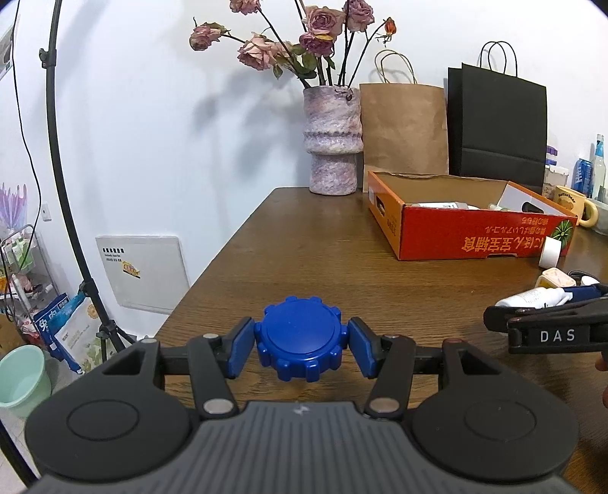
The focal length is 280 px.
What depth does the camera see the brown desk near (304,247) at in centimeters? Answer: 37.6 cm
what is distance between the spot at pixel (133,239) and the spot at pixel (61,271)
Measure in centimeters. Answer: 64.6 cm
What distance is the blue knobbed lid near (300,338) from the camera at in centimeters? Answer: 13.4 cm
